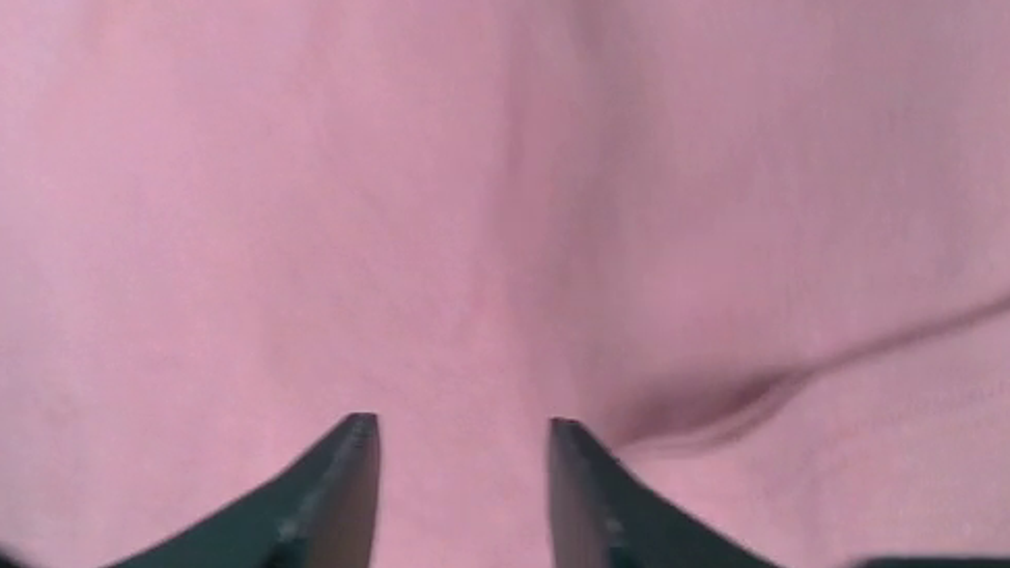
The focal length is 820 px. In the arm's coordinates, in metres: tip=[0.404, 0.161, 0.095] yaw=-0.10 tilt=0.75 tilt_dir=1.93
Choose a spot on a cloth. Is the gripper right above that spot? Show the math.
Cloth: pixel (722, 154)
Going straight down, the gripper lands at: (574, 347)
Gap right in the image ≈ 0.036 m
Gap up in the image ≈ 0.052 m
Image right, in the arm's axes = (cos(yaw), sin(yaw)) = (cos(-0.10), sin(-0.10)) = (0.995, -0.100)
Image up, in the arm's axes = (-sin(yaw), cos(yaw)) = (0.100, 0.995)
Move = gap right × image right + gap up × image up = 0.036 × (0.995, -0.100) + 0.052 × (0.100, 0.995) = (0.041, 0.048) m
Goal = tip + move = (0.404, 0.161) + (0.041, 0.048) = (0.445, 0.209) m
Length of the move = √(0.041² + 0.048²) = 0.063 m
Lined up (within 0.02 m)? 0.063 ≥ 0.02, so no
